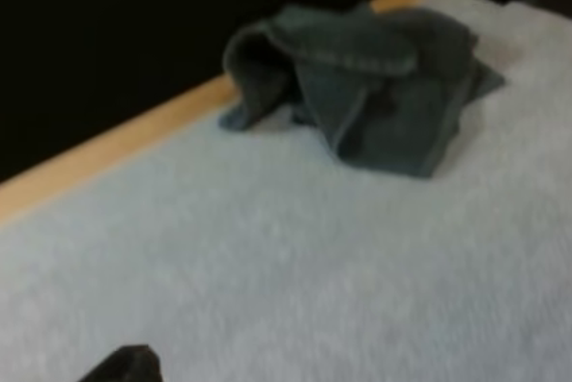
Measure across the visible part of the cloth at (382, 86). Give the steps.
Actual size ≈ 21.6 cm
Edges: (225, 60), (468, 101)
Apparent size = √((468 - 225)² + (101 - 60)²) = 246 px
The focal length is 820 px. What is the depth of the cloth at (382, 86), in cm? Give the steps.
Depth = focal length · actual size / apparent size = 820 · 21.6 / 246 = 72.0 cm
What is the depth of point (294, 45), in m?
0.720
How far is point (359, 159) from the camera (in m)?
0.673
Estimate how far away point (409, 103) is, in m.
0.707
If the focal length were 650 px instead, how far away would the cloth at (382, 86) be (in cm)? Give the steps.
Depth = focal length · actual size / apparent size = 650 · 21.6 / 246 = 57.1 cm
